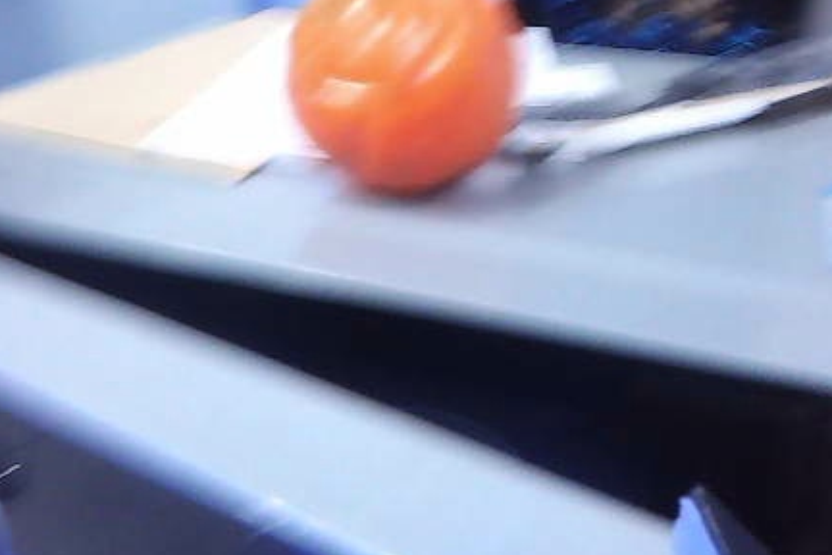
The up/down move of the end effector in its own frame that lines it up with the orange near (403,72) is 1.1 inches down.
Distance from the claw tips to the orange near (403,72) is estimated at 6.7 inches.
